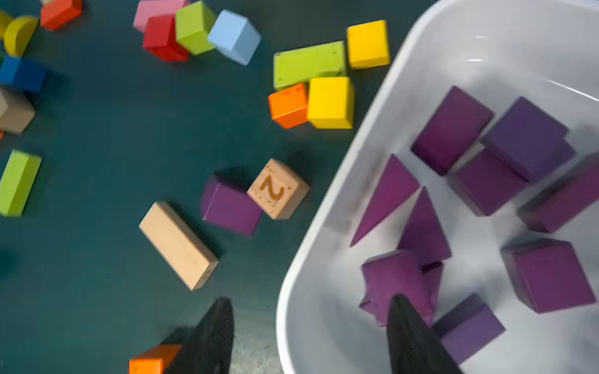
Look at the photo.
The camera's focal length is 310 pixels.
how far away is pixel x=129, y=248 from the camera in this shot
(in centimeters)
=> 30.1 cm
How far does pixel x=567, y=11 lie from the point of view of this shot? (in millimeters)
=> 154 mm
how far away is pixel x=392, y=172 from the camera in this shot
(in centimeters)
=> 20.2 cm
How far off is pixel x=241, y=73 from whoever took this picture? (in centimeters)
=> 28.3 cm
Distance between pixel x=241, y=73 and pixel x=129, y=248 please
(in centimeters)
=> 18.4 cm
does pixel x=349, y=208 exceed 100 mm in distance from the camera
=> yes
